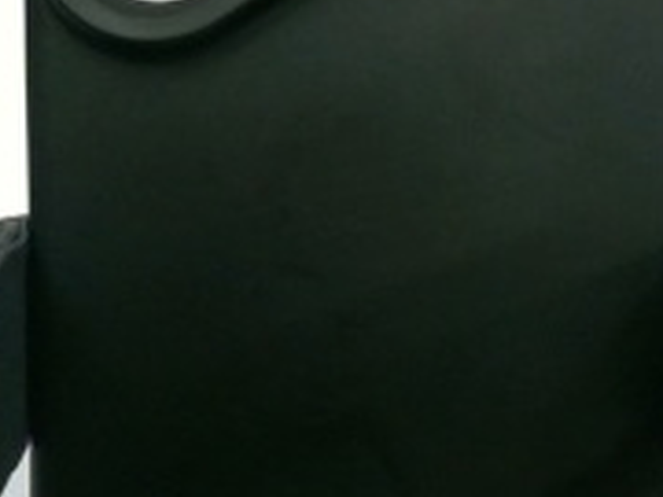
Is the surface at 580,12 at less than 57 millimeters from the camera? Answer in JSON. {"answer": false}
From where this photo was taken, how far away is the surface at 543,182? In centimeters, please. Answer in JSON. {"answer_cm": 8.5}
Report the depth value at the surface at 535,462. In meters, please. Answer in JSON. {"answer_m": 0.090}
